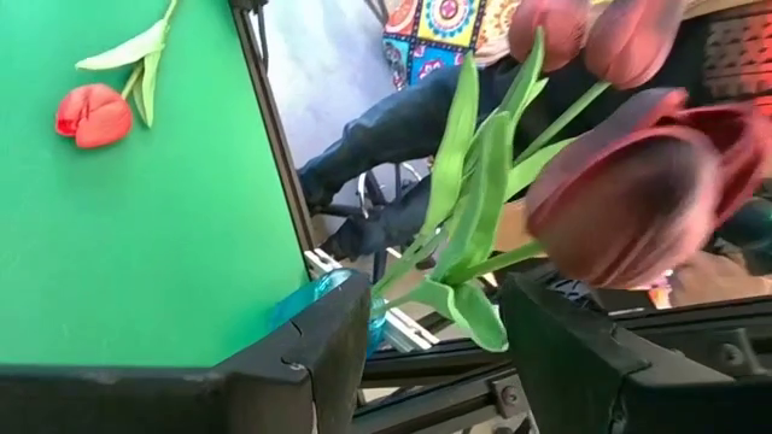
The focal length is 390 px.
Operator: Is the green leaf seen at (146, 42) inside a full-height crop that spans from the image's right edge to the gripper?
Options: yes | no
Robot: no
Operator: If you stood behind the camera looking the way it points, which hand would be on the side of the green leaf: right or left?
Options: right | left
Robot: left
